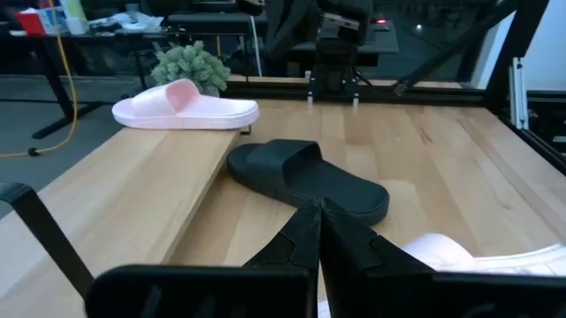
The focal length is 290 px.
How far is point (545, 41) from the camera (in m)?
0.614
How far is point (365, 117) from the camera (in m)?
0.617
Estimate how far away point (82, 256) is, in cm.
26.6
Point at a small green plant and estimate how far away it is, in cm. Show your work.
Position in the image: (187, 62)
Opposite edges: (158, 58), (229, 73)
Size in the image = sqrt((229 - 158)^2 + (73 - 58)^2) = 73 px
Actual size: about 14.1 cm
Distance = focal length * actual size / size in the image = 290 * 14.1 / 73 = 56.0 cm
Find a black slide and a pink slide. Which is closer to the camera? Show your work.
Black slide: at (279, 167), depth: about 36.5 cm
Pink slide: at (168, 107), depth: about 45.6 cm
Comparison: 36.5 < 45.6
Closer: black slide
